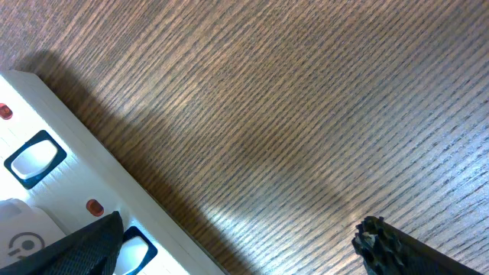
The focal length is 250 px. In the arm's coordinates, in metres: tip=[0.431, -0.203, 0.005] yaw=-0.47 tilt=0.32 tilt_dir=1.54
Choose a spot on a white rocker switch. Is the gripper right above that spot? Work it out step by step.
White rocker switch: at (34, 159)
Going straight down, the gripper lands at: (247, 209)
Gap right in the image ≈ -0.084 m
Gap up in the image ≈ 0.024 m
Image right, in the arm's axes = (cos(yaw), sin(yaw)) = (cos(-0.47), sin(-0.47)) = (0.892, -0.453)
Image up, in the arm's axes = (-sin(yaw), cos(yaw)) = (0.453, 0.892)
Move = gap right · image right + gap up · image up = -0.084 · (0.892, -0.453) + 0.024 · (0.453, 0.892) = (-0.064, 0.059) m
Goal = tip + move = (0.431, -0.203) + (-0.064, 0.059) = (0.367, -0.144) m
Length of the move = √((-0.064)² + 0.059²) = 0.087 m
Lined up (within 0.02 m)? 0.087 ≥ 0.02, so no
